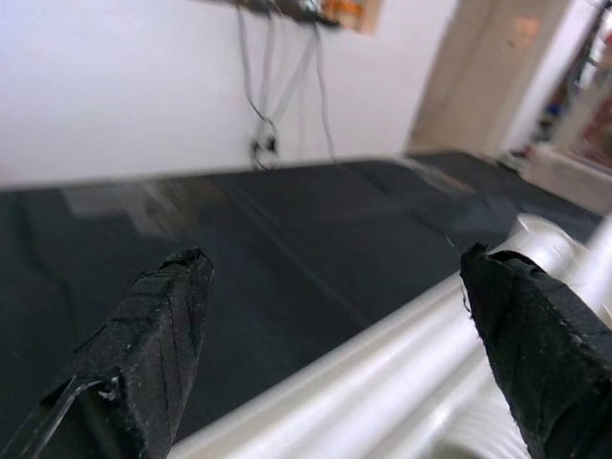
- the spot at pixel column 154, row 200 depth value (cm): 41
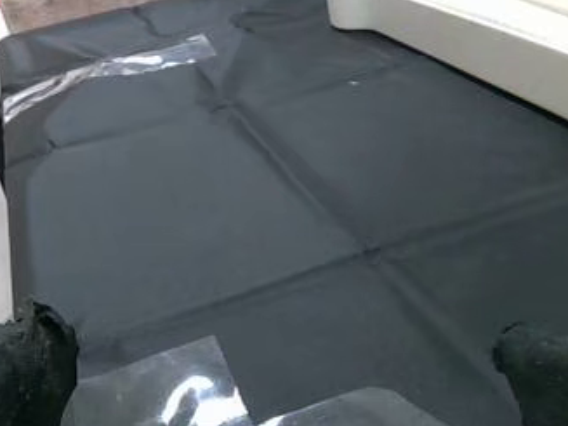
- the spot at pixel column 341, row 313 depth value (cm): 27
